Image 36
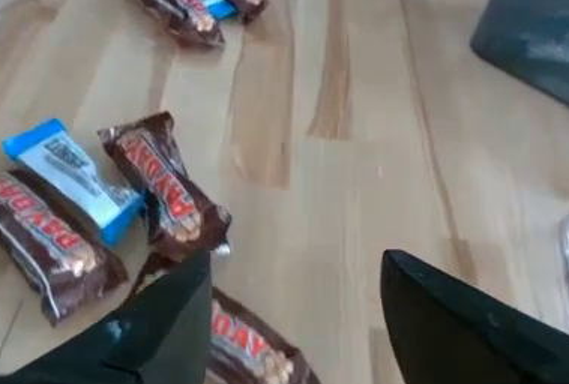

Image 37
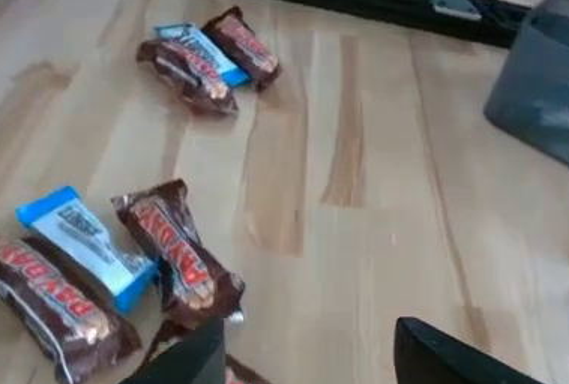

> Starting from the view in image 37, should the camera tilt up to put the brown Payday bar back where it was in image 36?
no
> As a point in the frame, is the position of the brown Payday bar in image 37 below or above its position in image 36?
below
